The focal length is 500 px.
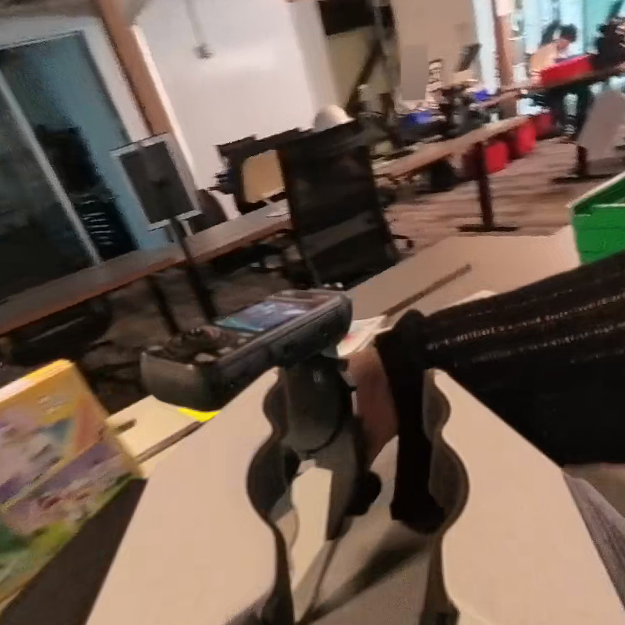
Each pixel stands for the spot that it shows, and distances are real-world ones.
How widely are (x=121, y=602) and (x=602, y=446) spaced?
28.5 centimetres

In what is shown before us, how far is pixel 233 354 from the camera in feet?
0.705

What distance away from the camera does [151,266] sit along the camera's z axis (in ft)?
7.828

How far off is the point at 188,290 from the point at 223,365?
16.975ft

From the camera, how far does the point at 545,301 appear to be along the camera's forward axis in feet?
0.949

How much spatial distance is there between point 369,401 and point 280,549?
8.92 inches

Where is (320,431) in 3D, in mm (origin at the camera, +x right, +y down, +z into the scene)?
(5, 66, 266)

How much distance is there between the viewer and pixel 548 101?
486.9 cm

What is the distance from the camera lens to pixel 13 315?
2.241 metres

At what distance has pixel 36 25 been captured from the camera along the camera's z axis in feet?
18.734

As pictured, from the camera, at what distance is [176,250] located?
2.579m

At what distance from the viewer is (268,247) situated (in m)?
2.589

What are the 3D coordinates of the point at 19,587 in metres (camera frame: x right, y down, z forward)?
(-0.244, 0.231, 0.406)

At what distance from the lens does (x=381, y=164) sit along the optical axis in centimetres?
330.6

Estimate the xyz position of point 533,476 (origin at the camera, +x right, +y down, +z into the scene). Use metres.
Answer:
(0.042, 0.031, 0.086)
